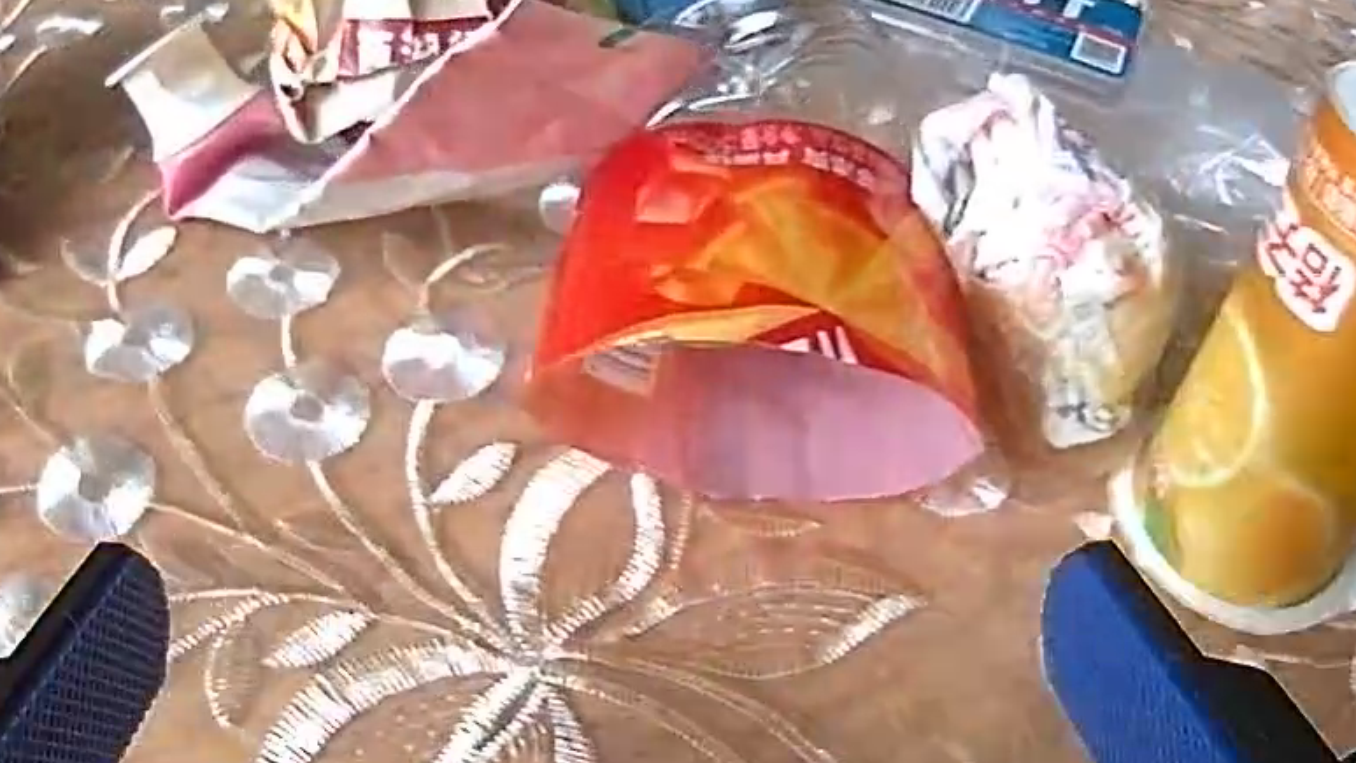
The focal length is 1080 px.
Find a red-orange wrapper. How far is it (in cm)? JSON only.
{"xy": [742, 320], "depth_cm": 15.8}
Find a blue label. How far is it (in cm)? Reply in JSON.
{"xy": [1004, 6], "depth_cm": 26.0}
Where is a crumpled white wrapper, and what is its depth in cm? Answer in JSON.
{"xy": [1046, 256], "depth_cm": 16.8}
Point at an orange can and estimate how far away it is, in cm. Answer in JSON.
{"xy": [1318, 348], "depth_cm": 13.0}
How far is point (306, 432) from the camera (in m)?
0.195
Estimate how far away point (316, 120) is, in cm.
23.1
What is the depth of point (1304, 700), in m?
0.143
